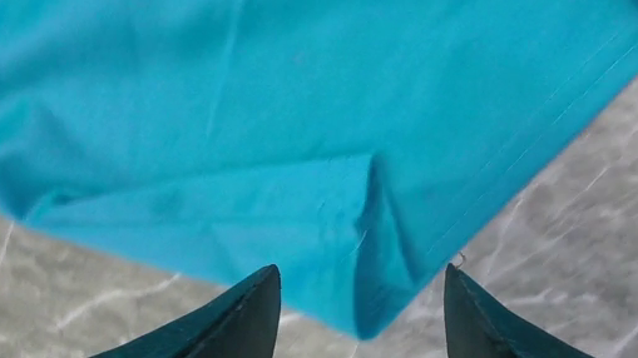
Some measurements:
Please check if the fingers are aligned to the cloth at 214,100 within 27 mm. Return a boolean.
false
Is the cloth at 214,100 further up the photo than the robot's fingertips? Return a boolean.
True.
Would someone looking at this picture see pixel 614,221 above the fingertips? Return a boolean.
True.
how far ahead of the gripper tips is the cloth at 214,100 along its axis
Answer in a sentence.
The cloth at 214,100 is 86 mm ahead.
